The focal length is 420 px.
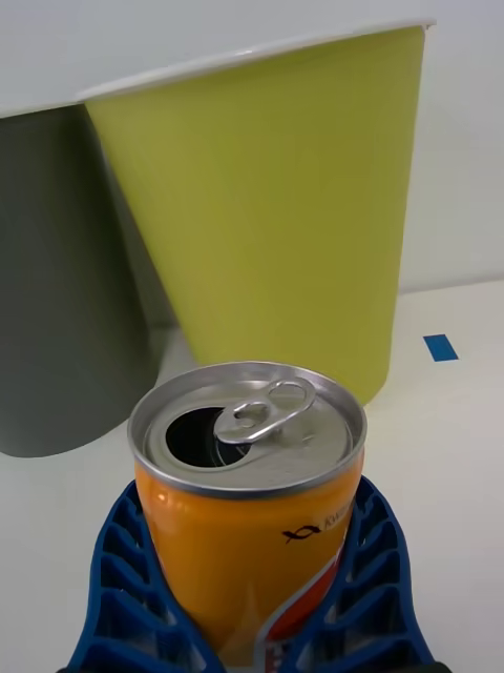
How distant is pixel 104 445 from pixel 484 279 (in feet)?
1.326

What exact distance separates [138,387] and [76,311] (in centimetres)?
9.5

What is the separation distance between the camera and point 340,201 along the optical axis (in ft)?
0.684

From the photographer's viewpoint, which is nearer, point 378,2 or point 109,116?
point 109,116

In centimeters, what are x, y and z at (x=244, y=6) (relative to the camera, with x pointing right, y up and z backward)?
(-0.3, 25.7, -31.5)

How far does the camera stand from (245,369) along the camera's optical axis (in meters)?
0.125

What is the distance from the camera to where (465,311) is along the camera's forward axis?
38.7 cm

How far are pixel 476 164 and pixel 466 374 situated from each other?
19.6 cm

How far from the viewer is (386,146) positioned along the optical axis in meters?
0.205

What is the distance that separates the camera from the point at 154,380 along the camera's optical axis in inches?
15.06

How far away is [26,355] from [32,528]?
11.3 cm

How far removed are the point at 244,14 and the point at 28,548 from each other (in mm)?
411

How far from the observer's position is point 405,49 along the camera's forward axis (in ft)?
0.596

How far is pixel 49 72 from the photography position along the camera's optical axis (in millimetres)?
346

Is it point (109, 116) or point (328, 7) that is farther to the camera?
point (328, 7)

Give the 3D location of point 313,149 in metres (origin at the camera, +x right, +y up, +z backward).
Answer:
(0.030, 0.087, -0.188)

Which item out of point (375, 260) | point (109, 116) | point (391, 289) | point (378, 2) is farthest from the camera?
point (378, 2)

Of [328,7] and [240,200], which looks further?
[328,7]

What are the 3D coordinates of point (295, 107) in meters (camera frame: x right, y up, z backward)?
(0.020, 0.099, -0.175)

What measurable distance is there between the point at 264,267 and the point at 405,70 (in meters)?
0.113

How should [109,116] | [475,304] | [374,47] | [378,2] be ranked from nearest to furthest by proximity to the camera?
[374,47] < [109,116] < [378,2] < [475,304]

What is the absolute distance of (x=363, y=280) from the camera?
0.246 meters

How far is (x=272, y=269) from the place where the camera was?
0.225 m
